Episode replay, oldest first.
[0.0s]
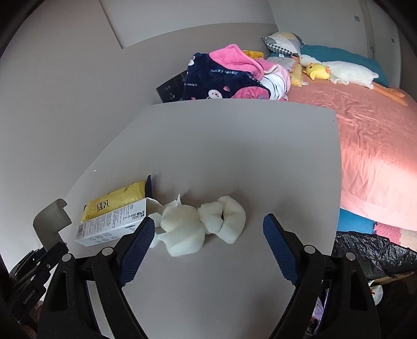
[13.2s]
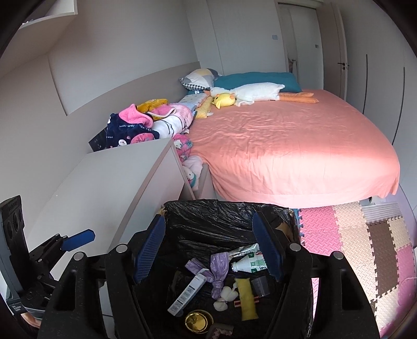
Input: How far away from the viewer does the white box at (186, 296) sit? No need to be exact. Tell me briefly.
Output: Roughly 13 inches.
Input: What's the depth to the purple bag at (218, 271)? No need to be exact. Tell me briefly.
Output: Roughly 16 inches from the viewpoint.
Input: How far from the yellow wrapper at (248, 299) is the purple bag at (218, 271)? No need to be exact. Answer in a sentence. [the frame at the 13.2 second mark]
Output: The distance is about 5 inches.
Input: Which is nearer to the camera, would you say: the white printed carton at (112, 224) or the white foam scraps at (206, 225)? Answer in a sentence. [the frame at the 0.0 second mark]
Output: It looks like the white foam scraps is nearer.
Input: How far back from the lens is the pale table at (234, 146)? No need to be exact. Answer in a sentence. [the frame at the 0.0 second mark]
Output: It's 8 inches away.
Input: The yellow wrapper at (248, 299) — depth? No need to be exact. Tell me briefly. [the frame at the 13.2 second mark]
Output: Maybe 12 inches.
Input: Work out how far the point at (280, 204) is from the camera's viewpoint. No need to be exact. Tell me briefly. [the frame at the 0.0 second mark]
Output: 6 inches.
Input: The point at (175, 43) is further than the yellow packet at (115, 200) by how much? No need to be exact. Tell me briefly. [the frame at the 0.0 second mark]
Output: Roughly 10 inches farther from the camera.
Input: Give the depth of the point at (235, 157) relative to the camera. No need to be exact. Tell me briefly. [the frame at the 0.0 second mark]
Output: Looks like 8 inches.
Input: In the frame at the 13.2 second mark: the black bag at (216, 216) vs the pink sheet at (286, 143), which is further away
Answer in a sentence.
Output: That's the pink sheet.
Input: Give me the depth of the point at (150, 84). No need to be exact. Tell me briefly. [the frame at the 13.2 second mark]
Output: Looks like 43 inches.
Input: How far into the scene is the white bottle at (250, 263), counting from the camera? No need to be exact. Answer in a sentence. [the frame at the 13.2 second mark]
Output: I'd estimate 15 inches.
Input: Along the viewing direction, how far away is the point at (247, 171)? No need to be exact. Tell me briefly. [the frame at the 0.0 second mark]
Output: Roughly 7 inches.
